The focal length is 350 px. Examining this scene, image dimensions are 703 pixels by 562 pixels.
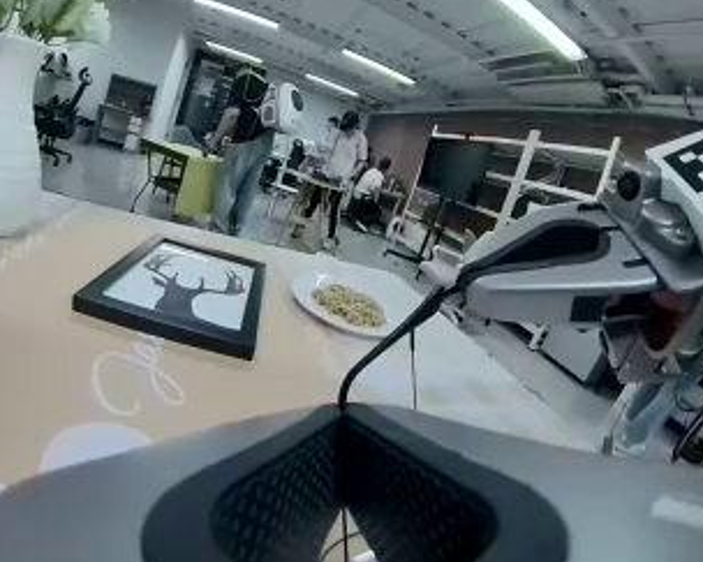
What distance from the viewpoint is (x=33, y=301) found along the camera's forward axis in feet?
0.721

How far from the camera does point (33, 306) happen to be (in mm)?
216

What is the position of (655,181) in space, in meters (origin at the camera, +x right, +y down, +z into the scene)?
(0.177, -0.052, 0.160)

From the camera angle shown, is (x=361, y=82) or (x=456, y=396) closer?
(x=456, y=396)

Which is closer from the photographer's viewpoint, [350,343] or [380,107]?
[350,343]

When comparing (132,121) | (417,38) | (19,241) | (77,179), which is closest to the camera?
(19,241)

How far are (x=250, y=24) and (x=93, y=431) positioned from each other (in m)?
5.595

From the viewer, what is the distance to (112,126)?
171.92 inches

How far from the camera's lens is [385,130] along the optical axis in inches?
189.59

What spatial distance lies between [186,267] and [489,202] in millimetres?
4024

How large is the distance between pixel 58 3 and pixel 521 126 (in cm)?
487.1

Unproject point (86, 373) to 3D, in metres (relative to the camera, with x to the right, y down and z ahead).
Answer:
(-0.171, 0.065, 0.192)

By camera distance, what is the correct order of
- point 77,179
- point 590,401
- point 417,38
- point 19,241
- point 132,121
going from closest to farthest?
point 19,241 < point 590,401 < point 77,179 < point 417,38 < point 132,121

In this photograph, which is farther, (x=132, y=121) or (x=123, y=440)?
(x=132, y=121)

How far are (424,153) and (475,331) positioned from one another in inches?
108.71

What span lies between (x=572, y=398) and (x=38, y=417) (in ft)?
9.611

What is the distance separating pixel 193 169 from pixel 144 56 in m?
3.524

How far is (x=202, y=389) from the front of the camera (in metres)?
0.229

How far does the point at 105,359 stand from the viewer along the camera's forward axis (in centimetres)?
21.1

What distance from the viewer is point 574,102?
3411 mm

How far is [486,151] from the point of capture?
3678 millimetres

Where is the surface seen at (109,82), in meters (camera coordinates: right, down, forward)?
(-3.707, -2.954, 4.073)

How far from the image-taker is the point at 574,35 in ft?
7.853
